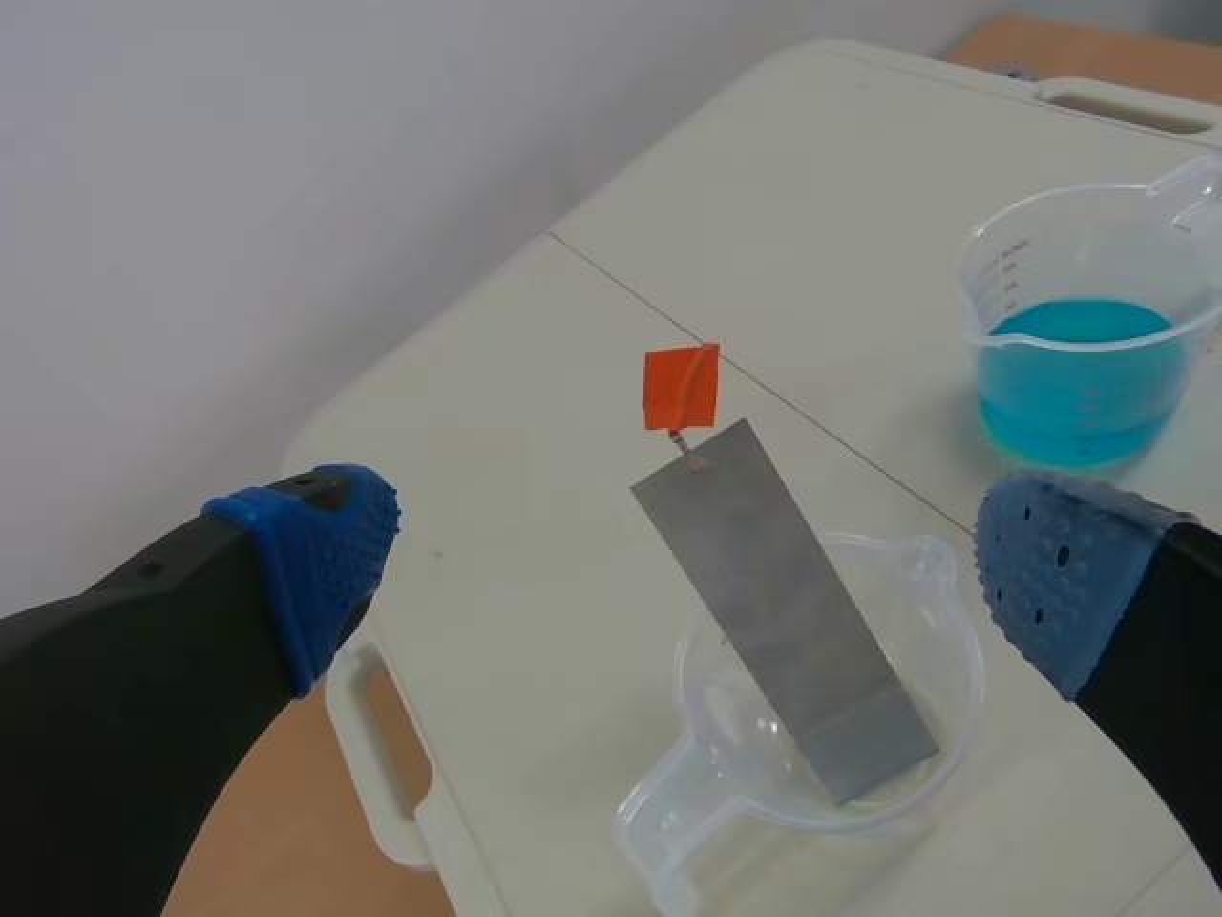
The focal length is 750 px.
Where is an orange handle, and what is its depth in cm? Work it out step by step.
Position in the image: (682, 388)
Edge pixels: (644, 392), (716, 392)
Apparent size = 716 − 644 = 72 px
True size ≈ 2.1 cm
Depth = focal length × true size / apparent size = 750 × 2.1 / 72 = 21.9 cm
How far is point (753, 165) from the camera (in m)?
0.527
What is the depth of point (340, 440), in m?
0.528
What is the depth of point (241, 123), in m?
0.553
